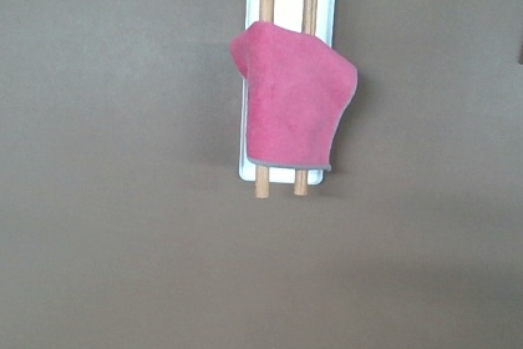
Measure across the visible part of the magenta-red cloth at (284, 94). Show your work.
Physical size: about 13.5 cm
Opposite edges: (264, 164), (302, 34)
Size in the image = sqrt((302 - 264)^2 + (164 - 34)^2) = 135 px
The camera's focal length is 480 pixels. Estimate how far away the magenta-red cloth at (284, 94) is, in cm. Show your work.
Distance = focal length * physical size / size in the image = 480 * 13.5 / 135 = 48.0 cm
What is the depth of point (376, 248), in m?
0.632
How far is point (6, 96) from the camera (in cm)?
63.2
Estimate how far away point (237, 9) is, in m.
0.596
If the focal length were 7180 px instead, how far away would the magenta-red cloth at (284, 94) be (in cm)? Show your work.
Distance = focal length * physical size / size in the image = 7180 * 13.5 / 135 = 718.0 cm
